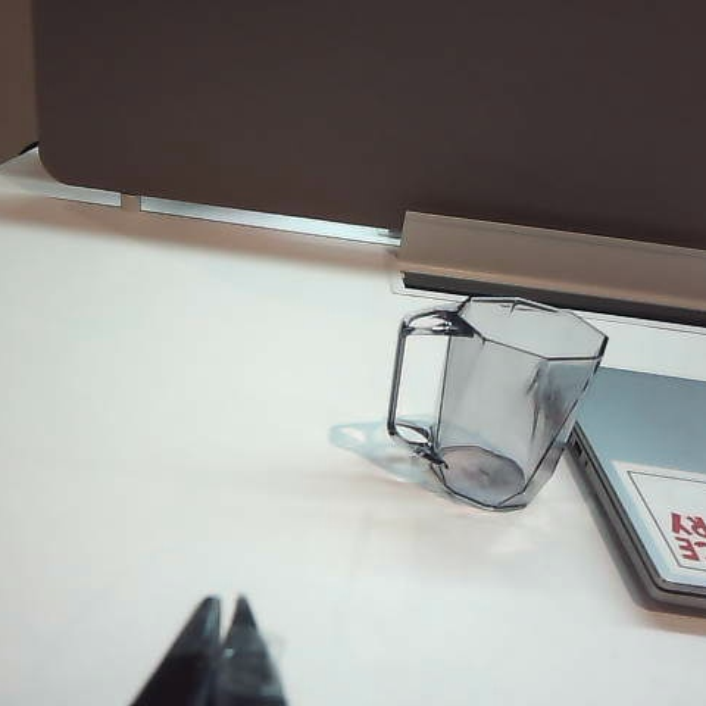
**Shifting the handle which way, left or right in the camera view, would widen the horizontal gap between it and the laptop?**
left

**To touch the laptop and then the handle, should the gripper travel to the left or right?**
left

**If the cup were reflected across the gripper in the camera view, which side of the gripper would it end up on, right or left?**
left

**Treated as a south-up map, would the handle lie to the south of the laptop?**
yes

